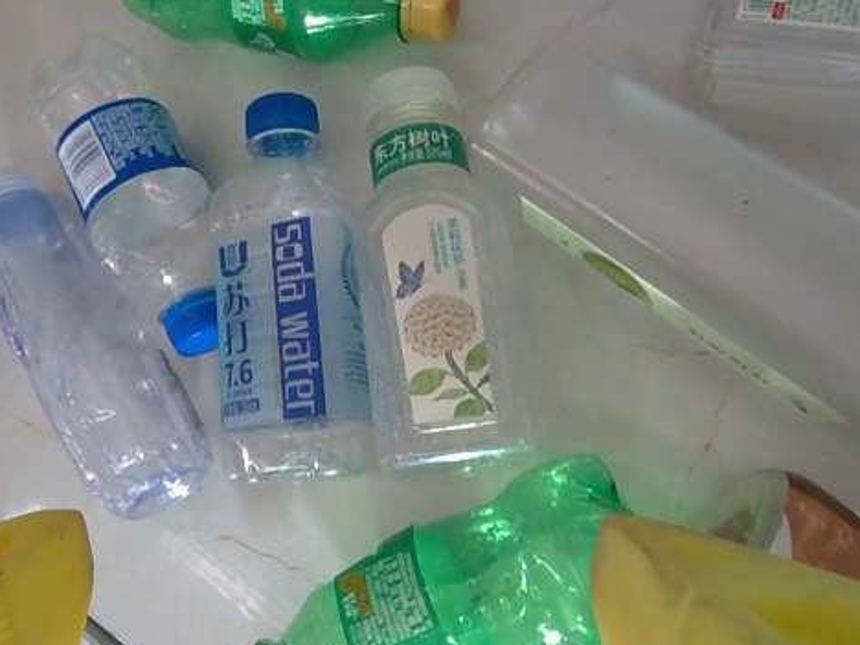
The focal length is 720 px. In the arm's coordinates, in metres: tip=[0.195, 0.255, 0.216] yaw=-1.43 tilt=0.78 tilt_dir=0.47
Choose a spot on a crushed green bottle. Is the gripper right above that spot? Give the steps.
Crushed green bottle: pixel (486, 585)
Going straight down, the gripper lands at: (486, 510)
Error right in the image: about 0.000 m
Error up in the image: about -0.022 m
Image right, in the arm's axes = (cos(yaw), sin(yaw)) = (cos(-1.43), sin(-1.43)) = (0.140, -0.990)
Image up, in the arm's axes = (-sin(yaw), cos(yaw)) = (0.990, 0.140)
Move = error right * image right + error up * image up = 0.000 * (0.140, -0.990) + (-0.022) * (0.990, 0.140) = (-0.022, -0.003) m
New position = tip + move = (0.195, 0.255) + (-0.022, -0.003) = (0.173, 0.252) m
Distance to move = sqrt((-0.022)^2 + (-0.003)^2) = 0.022 m
Lined up (within 0.02 m)? 0.022 >= 0.02, so no
